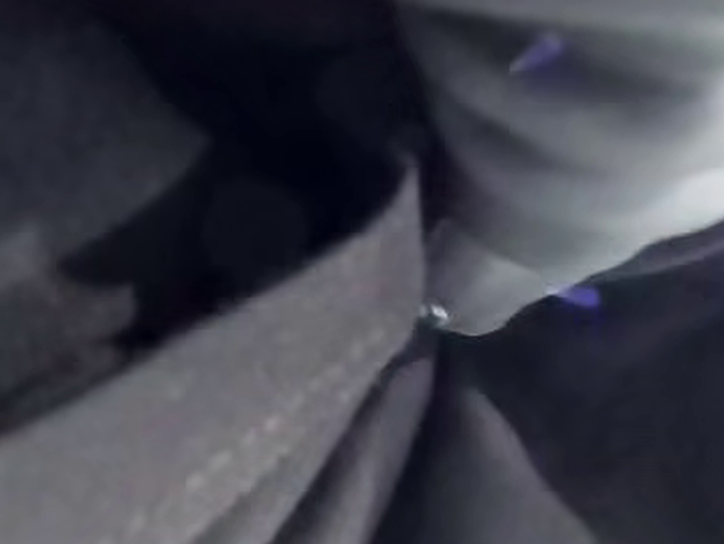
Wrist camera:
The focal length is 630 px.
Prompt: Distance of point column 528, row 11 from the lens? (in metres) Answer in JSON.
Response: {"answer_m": 0.049}

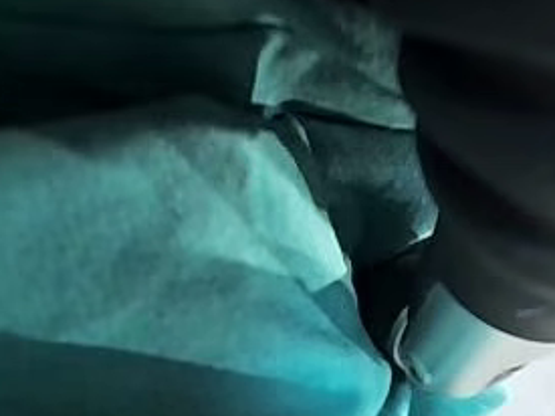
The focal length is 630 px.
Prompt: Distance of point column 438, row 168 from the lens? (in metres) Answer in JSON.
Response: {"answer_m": 0.086}

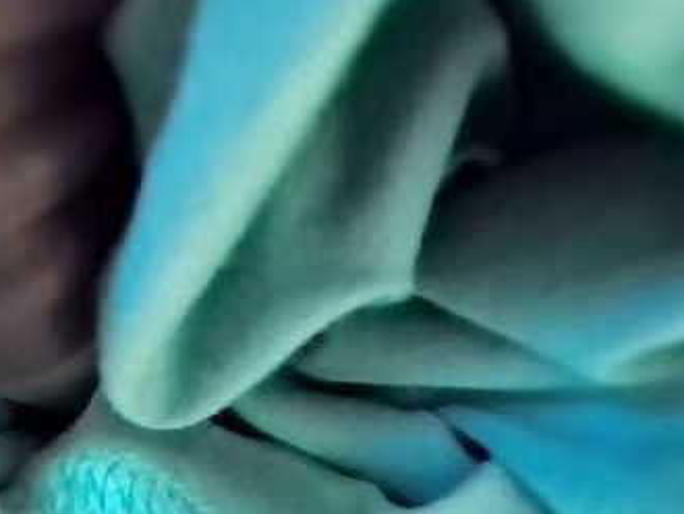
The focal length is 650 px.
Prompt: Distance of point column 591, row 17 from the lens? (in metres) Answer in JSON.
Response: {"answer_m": 0.072}

